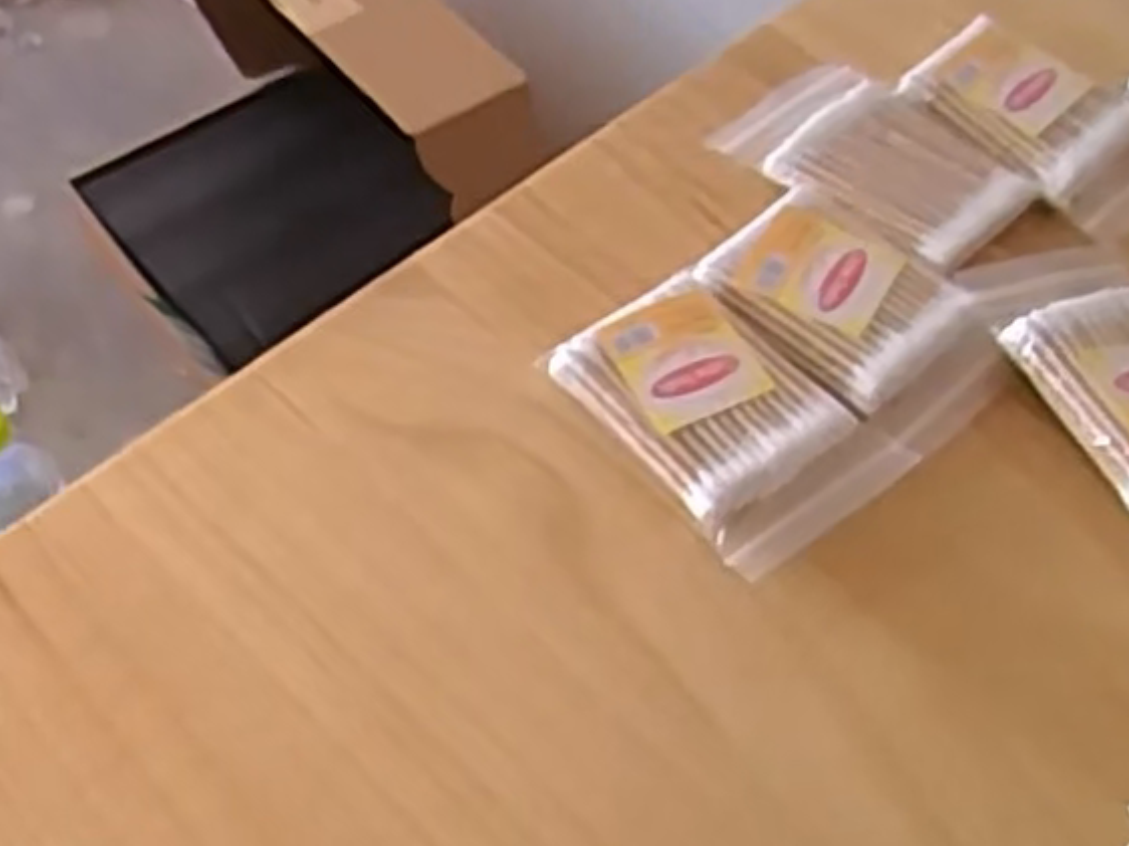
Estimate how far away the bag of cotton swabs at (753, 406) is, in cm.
41.4
